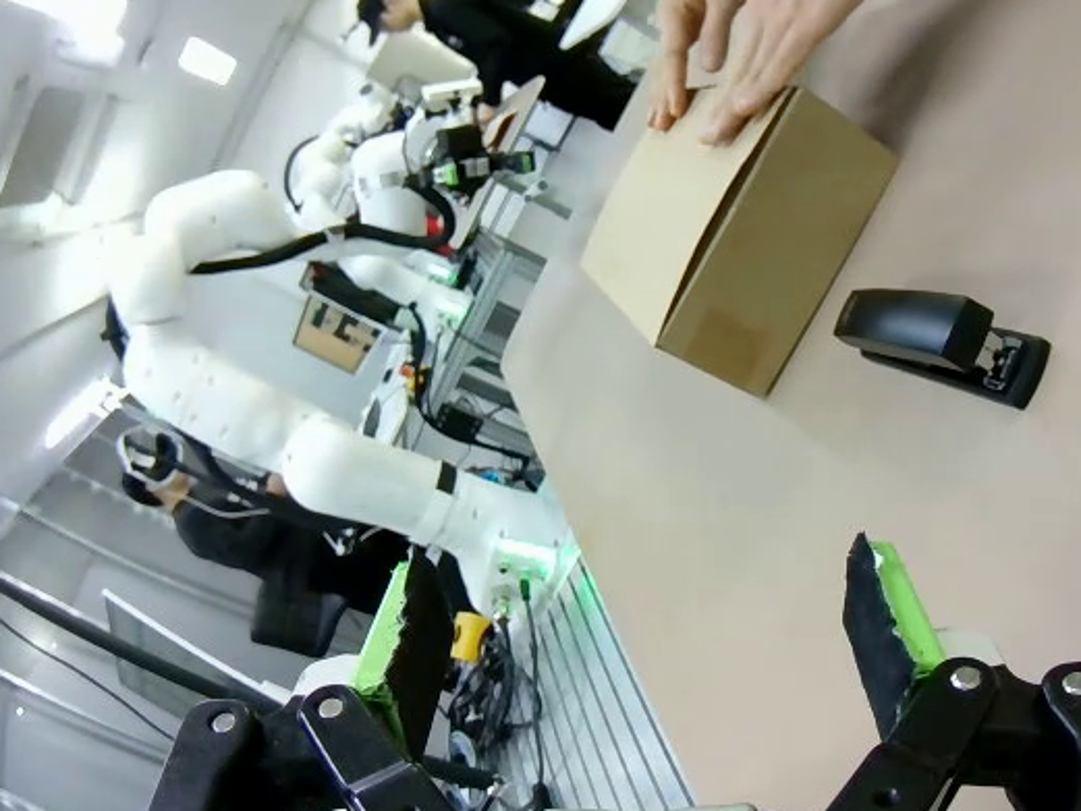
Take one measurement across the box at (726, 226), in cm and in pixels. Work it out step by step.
Actual span ≈ 17.9 cm
Edges: (658, 345), (804, 91)
Span in the image = √((804 - 658)² + (345 - 91)²) = 293 px
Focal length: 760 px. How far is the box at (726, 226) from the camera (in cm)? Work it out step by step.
Depth = focal length × actual span / span in the image = 760 × 17.9 / 293 = 46.4 cm
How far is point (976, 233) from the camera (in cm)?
37.2
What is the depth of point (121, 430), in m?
4.267
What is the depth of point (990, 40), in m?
0.414
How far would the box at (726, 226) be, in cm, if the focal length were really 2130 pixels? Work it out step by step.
Depth = focal length × actual span / span in the image = 2130 × 17.9 / 293 = 130.1 cm
